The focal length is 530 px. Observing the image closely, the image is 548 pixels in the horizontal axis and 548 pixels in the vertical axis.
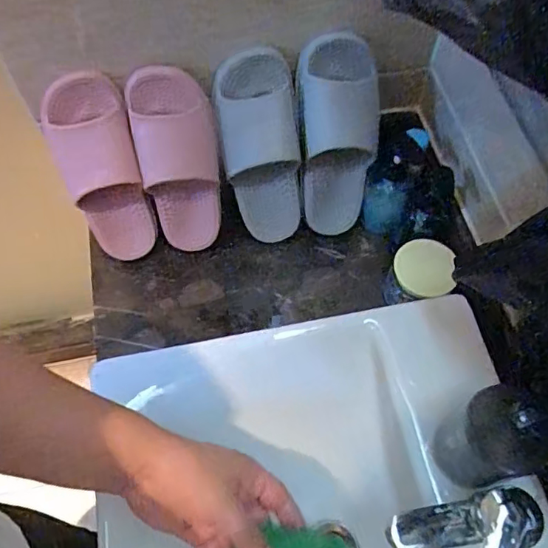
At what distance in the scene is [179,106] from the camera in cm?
65.1

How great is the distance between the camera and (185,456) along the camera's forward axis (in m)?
0.392

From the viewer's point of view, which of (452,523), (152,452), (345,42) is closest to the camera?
(152,452)

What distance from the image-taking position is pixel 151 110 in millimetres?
651

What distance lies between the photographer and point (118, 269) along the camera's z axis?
774mm

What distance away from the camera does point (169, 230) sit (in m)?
0.751

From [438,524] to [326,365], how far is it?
8.18 inches

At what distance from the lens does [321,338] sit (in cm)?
61.1

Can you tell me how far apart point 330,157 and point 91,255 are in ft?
1.183

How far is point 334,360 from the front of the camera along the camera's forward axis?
0.614 m

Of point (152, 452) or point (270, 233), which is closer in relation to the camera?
point (152, 452)

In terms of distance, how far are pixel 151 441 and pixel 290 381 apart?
0.825ft

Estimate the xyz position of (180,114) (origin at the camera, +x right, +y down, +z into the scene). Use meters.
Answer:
(-0.114, -0.196, 0.654)

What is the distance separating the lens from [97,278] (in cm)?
76.9

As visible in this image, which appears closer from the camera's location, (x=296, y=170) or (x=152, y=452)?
(x=152, y=452)

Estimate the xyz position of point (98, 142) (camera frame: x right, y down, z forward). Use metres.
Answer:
(-0.211, -0.158, 0.642)

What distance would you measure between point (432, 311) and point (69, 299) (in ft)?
1.669

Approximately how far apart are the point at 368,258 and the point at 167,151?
32.2cm

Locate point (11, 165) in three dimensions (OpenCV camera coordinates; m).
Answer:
(-0.311, -0.129, 0.632)

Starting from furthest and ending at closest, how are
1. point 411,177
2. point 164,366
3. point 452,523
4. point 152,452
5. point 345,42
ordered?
point 411,177 → point 345,42 → point 164,366 → point 452,523 → point 152,452

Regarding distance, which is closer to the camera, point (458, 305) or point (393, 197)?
point (458, 305)

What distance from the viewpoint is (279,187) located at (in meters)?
0.752

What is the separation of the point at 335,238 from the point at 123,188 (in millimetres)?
313
